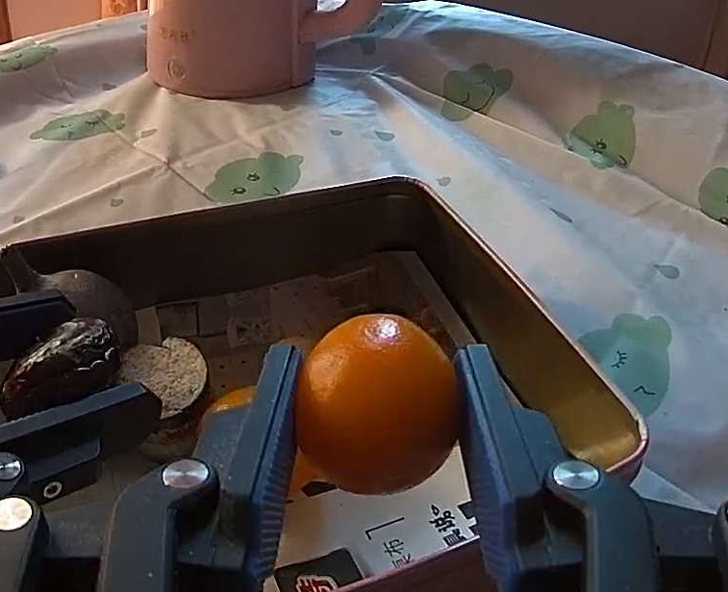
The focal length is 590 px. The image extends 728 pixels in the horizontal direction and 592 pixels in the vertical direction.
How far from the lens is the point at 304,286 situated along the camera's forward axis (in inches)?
9.80

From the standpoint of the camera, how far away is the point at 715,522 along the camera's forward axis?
71 mm

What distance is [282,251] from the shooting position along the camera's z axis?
239 mm

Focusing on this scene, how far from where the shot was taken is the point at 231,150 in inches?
13.29

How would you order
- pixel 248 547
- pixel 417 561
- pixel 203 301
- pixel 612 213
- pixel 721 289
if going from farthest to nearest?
1. pixel 612 213
2. pixel 721 289
3. pixel 203 301
4. pixel 417 561
5. pixel 248 547

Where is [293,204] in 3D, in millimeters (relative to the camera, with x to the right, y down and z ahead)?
(-27, -35, 225)

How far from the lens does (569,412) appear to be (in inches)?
7.09

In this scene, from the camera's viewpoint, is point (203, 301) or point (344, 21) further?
point (344, 21)

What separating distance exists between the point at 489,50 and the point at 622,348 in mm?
255

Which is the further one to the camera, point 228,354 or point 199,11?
point 199,11

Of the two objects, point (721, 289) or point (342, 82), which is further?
point (342, 82)

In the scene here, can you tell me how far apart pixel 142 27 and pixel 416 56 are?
0.828 feet

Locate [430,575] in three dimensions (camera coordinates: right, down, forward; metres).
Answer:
(0.014, 0.062, 0.119)

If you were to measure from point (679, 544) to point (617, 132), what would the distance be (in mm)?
324

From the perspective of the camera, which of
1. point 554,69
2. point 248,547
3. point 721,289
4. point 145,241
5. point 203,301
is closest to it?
point 248,547

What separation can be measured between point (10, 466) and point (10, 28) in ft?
3.579

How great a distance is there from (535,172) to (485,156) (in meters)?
0.031

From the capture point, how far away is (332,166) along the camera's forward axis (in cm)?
32.9

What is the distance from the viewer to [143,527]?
0.071m

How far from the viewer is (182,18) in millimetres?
372

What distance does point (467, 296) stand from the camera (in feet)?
0.751

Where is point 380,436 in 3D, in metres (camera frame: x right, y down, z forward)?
(0.003, 0.025, 0.104)

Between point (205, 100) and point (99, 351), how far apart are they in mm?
311
